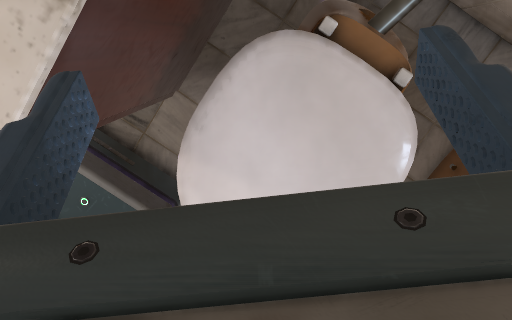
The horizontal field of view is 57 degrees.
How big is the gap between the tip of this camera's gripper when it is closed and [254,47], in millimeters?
633

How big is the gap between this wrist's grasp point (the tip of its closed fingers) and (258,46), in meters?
0.632

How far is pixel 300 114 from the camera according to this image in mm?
790

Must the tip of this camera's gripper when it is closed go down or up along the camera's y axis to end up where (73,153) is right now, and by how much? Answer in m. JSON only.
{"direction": "down", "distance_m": 0.027}

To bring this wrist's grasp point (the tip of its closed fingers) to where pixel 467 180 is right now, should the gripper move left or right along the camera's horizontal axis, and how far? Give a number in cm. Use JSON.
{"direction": "right", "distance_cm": 3.6}

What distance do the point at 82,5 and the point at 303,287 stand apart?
16.67 inches

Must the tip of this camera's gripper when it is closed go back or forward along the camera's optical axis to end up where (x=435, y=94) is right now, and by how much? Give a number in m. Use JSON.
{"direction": "back", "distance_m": 0.019}

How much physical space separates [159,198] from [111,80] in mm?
500

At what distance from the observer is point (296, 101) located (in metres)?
0.786

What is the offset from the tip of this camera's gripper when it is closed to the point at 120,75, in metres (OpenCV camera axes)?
(-0.193, -0.092, 0.519)

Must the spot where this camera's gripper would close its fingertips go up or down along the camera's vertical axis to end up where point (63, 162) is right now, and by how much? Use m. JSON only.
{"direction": "down", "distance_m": 0.029}

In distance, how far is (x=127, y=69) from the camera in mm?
694

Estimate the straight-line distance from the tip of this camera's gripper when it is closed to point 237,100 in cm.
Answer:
63.9

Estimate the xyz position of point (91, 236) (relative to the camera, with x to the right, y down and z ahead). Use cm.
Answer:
(-2.7, 1.2, 7.7)

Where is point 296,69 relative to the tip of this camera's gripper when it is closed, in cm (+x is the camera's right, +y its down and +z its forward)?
(6.8, -11.9, 61.2)

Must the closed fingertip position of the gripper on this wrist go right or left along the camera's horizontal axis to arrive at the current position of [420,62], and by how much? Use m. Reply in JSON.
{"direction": "right", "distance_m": 0.055}

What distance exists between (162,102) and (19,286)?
3.958ft

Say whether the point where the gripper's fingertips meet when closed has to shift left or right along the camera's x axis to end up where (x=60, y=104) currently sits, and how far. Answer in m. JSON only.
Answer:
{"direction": "left", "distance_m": 0.056}

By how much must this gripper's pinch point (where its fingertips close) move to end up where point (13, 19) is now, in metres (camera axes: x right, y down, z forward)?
(-0.213, -0.096, 0.259)

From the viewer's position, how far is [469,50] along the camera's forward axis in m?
0.137
